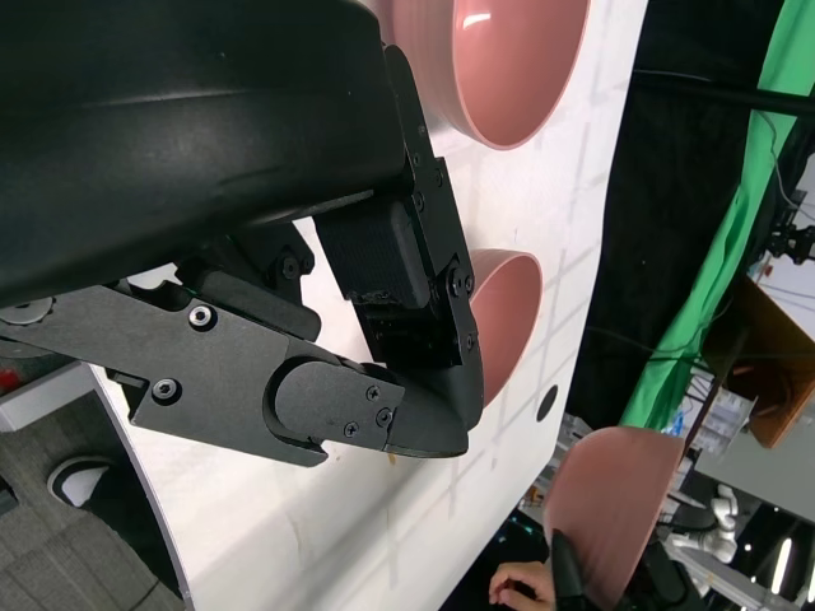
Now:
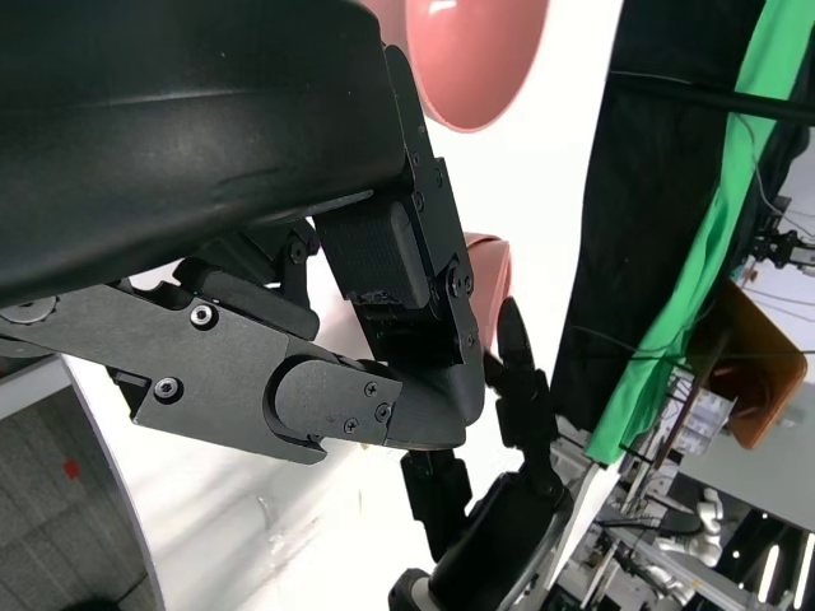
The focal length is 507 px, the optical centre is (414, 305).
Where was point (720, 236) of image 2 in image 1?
[738, 233]
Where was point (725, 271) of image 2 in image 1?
[742, 268]
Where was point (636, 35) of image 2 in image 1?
[655, 32]
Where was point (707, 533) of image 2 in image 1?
[721, 530]
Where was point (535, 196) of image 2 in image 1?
[560, 202]
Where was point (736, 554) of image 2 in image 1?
[748, 547]
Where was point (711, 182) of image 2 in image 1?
[732, 180]
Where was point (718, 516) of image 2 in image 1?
[733, 512]
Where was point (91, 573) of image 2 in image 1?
[110, 577]
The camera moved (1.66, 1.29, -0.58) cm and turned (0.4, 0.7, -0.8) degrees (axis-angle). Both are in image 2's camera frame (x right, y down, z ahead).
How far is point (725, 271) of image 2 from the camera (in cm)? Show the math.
Same point in image 1: (742, 268)
Lens distortion: small
Without the rotation = (742, 268) rotated by (-0.4, -0.7, 0.8) degrees = (734, 276)
Shift in x = 734 - 725 = 9 px, too small to triangulate
Depth by eye ≈ 110.9 cm
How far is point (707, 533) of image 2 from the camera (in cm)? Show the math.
Same point in image 1: (721, 530)
Lens distortion: small
Without the rotation = (721, 530) rotated by (-0.4, -0.7, 0.8) degrees = (710, 537)
Shift in y = 537 - 533 = 4 px, too small to triangulate
Depth by eye ≈ 233.8 cm
